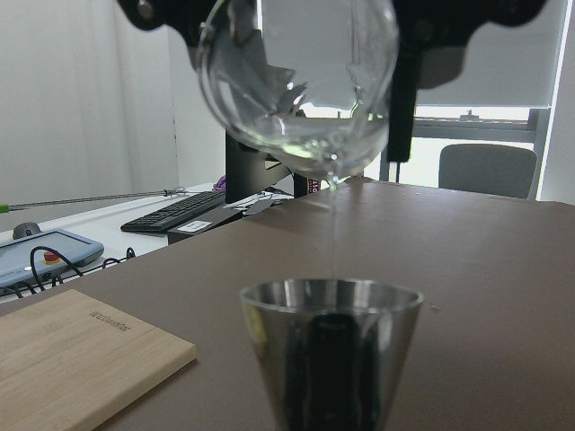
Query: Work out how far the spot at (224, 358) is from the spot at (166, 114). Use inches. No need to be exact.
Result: 83 in or so.
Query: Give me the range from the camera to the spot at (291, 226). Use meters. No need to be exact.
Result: Looks like 0.91 m.
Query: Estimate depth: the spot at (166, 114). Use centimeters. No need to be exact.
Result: 234 cm.
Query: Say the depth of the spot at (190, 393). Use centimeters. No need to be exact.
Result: The depth is 40 cm.
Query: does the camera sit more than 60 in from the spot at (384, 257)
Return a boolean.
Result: False
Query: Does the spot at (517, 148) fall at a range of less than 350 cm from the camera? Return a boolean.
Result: True
